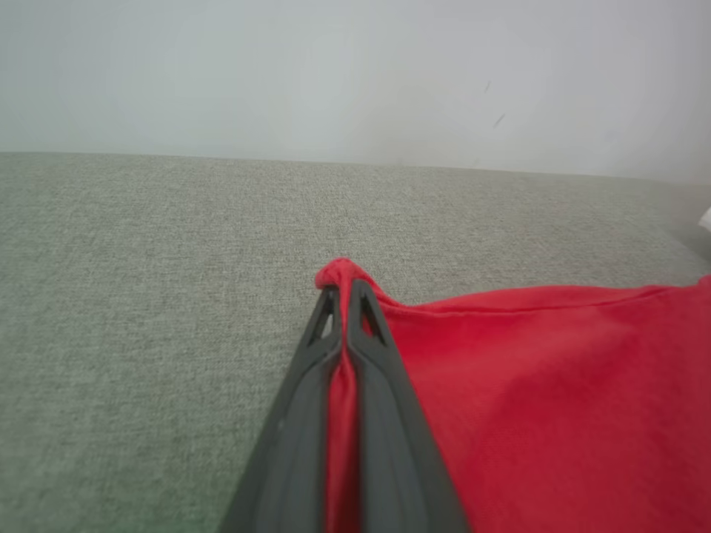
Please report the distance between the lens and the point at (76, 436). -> That's 9.0 cm.
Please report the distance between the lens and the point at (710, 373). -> That's 12.2 cm.
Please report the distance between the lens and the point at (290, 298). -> That's 13.7 cm.
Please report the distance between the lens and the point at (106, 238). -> That's 15.1 cm.
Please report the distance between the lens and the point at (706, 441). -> That's 10.5 cm.
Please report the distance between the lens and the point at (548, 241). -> That's 20.1 cm.
